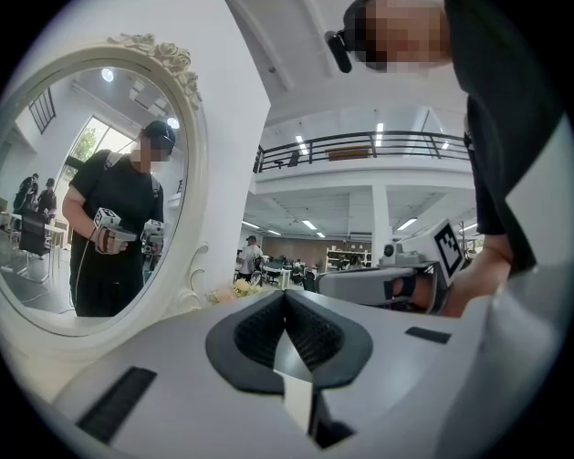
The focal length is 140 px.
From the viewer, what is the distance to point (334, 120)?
3.08 metres

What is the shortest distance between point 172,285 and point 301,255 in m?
4.70

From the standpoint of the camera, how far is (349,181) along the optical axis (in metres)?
2.09

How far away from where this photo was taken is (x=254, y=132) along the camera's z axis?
53.9 centimetres

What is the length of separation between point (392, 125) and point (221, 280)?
5363 millimetres

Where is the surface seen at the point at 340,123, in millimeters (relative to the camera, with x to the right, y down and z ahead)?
(1495, -2923, 3103)

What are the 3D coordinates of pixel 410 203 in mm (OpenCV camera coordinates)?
(2870, -610, 2558)

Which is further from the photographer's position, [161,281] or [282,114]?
[282,114]

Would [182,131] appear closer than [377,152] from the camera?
Yes

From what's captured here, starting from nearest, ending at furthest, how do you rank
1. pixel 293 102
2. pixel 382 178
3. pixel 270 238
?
pixel 382 178
pixel 293 102
pixel 270 238

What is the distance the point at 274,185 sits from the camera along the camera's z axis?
270.7 cm

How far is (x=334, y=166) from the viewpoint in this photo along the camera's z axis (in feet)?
7.16

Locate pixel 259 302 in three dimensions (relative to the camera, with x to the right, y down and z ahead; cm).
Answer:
(-1.9, 5.1, 8.8)

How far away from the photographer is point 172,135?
230 mm

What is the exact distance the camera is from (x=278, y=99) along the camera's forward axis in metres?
2.66

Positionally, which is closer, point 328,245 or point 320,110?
point 320,110

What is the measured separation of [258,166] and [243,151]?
2.87 m

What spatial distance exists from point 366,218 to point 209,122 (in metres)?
4.13

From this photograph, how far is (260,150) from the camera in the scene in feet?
10.06

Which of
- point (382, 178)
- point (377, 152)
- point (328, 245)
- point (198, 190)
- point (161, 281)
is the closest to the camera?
point (161, 281)

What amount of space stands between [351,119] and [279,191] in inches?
118.99

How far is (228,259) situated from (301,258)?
449.8 cm

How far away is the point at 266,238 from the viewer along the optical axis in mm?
5176
